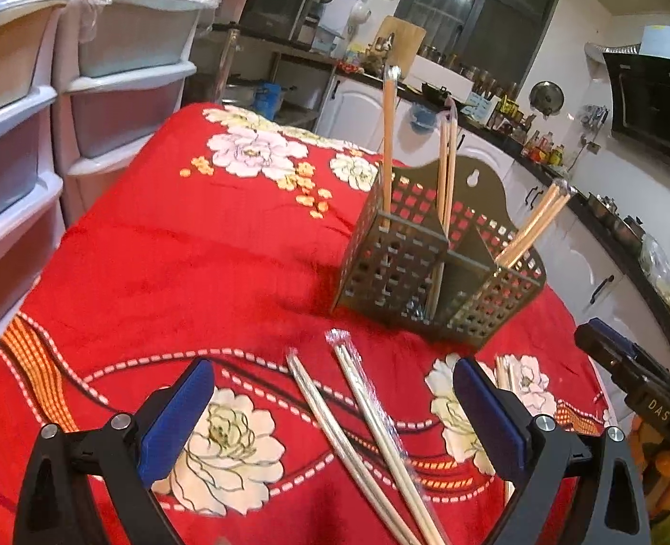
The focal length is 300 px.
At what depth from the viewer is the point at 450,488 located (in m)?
0.164

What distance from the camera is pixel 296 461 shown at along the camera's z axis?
0.517 feet

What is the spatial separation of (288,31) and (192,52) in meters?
0.379

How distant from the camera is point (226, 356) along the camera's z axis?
0.194 meters

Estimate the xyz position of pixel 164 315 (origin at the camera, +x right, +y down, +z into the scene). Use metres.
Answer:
(-0.129, 0.032, 0.196)

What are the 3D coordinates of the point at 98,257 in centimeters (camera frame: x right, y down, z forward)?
(-21.3, -1.5, 20.3)

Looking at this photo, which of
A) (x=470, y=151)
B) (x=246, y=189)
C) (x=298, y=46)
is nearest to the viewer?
(x=246, y=189)

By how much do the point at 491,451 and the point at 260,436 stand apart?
14.2cm

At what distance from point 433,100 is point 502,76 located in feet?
2.931

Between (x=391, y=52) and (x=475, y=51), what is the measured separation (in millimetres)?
701

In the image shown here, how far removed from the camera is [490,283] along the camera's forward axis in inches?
9.04

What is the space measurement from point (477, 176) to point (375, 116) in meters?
1.590

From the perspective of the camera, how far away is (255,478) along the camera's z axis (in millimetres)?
140

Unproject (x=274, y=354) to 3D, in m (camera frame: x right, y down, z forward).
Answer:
(-0.045, 0.060, 0.210)

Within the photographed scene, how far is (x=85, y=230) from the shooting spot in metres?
0.216

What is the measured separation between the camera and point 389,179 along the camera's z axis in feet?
0.634

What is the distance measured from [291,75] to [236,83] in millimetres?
1037

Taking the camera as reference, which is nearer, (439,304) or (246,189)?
(439,304)

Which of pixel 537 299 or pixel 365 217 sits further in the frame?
pixel 537 299

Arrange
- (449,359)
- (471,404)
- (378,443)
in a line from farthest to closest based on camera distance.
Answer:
(449,359)
(378,443)
(471,404)

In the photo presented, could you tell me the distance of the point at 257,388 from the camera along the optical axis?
18.6 cm

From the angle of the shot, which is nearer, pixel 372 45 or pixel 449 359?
pixel 449 359

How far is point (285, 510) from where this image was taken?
0.130 meters
